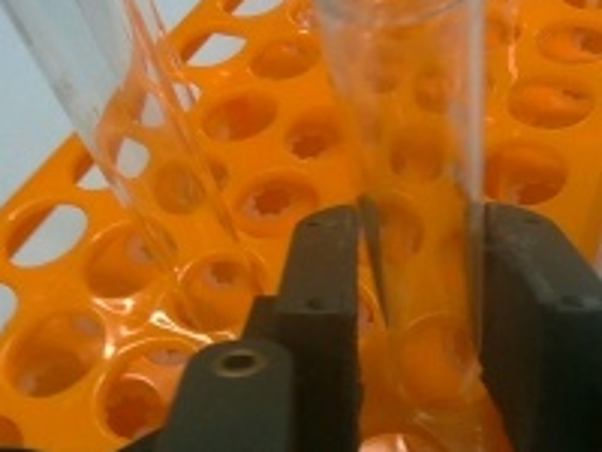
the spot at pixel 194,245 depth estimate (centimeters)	13
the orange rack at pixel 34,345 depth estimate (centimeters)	13
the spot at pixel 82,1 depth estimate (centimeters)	9
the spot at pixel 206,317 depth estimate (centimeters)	12
